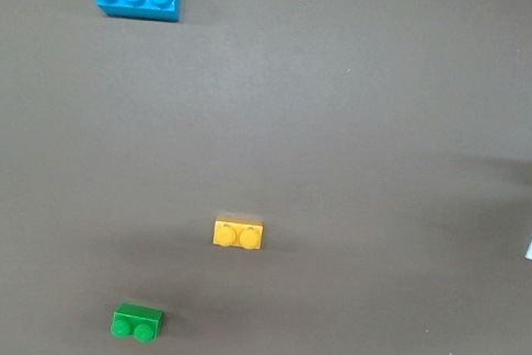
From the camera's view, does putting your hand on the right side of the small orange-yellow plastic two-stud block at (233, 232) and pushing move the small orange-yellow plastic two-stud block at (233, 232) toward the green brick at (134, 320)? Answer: yes
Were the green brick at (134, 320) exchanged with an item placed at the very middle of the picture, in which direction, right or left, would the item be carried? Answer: left
